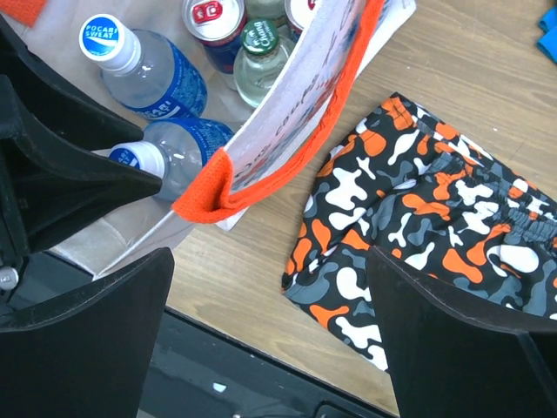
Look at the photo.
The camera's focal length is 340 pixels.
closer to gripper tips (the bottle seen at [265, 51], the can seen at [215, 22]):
The bottle.
